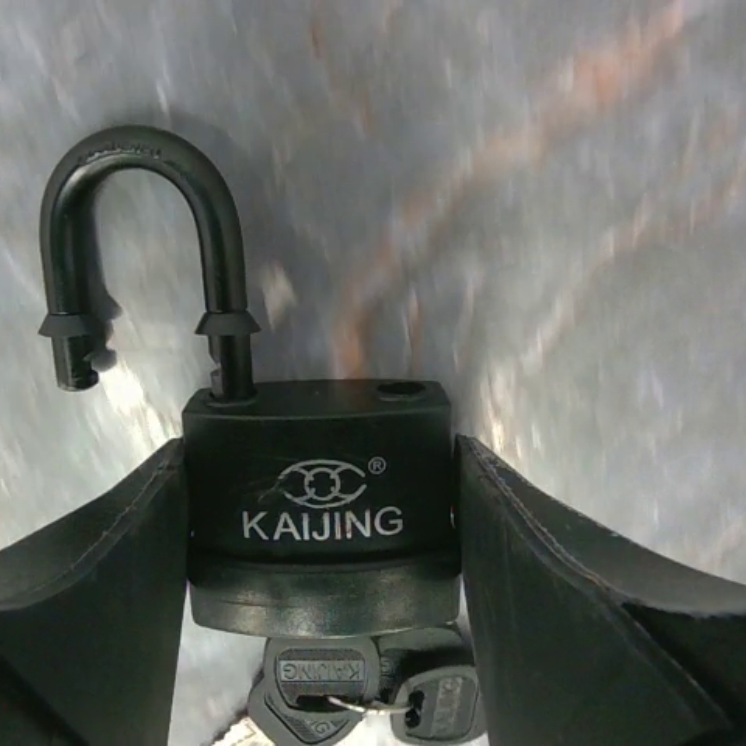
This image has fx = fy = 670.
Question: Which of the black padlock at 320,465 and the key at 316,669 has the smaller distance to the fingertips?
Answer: The black padlock

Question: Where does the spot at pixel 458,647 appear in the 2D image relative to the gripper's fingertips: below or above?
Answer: Below

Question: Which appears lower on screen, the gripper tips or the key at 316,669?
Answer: The key at 316,669

